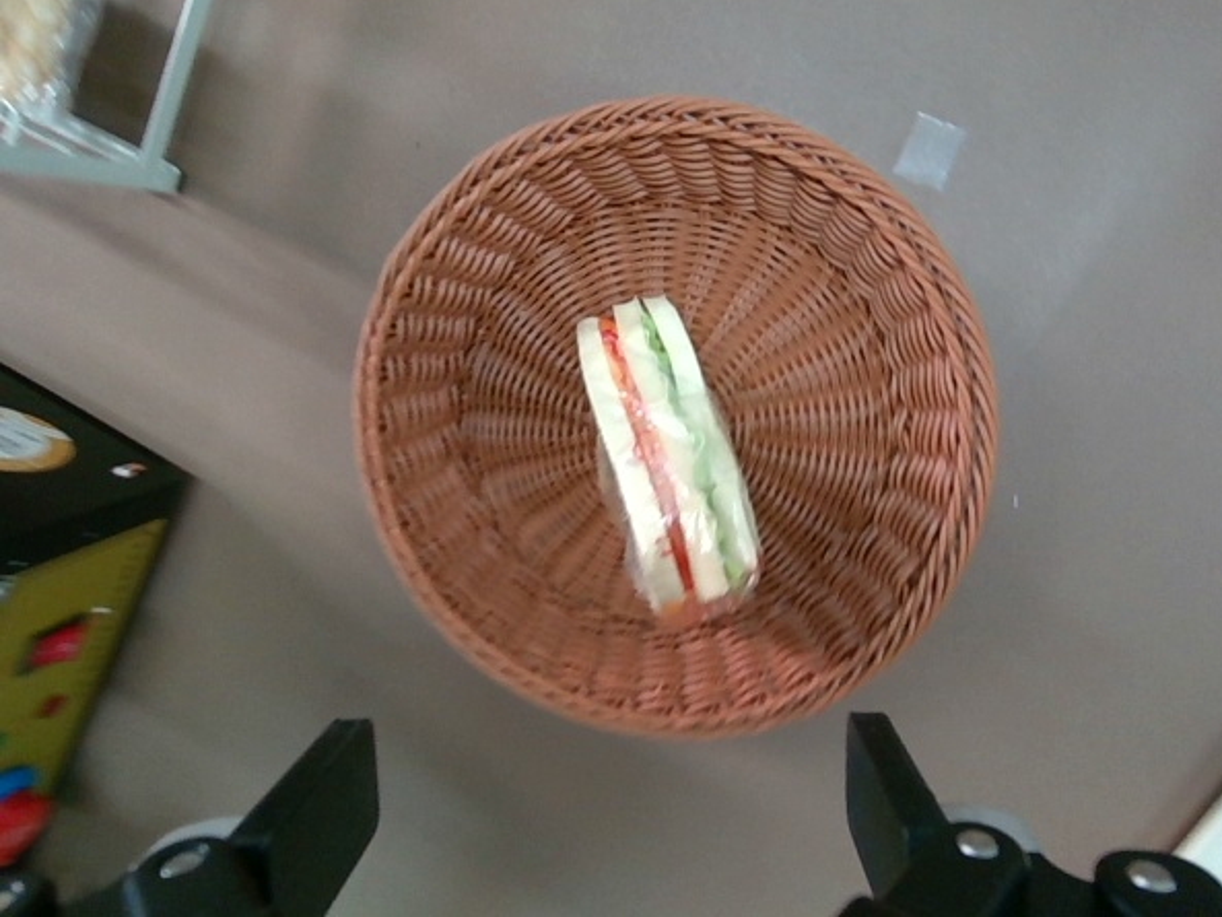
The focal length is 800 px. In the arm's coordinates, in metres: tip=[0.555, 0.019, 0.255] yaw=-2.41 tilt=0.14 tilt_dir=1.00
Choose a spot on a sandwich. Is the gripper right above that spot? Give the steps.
Sandwich: pixel (664, 456)
Spot straight below the gripper: (683, 488)
Offset right in the image ≈ -0.009 m
Offset up in the image ≈ 0.009 m
Image right, in the arm's axes = (cos(yaw), sin(yaw)) = (cos(-2.41), sin(-2.41)) = (-0.744, -0.668)
Image up, in the arm's axes = (-sin(yaw), cos(yaw)) = (0.668, -0.744)
Move = offset right * image right + offset up * image up = -0.009 * (-0.744, -0.668) + 0.009 * (0.668, -0.744) = (0.013, -0.001) m
Goal = tip + move = (0.555, 0.019) + (0.013, -0.001) = (0.568, 0.018) m
Length of the move = sqrt(0.013^2 + (-0.001)^2) = 0.013 m
Lined up (within 0.02 m)? 0.013 < 0.02, so yes
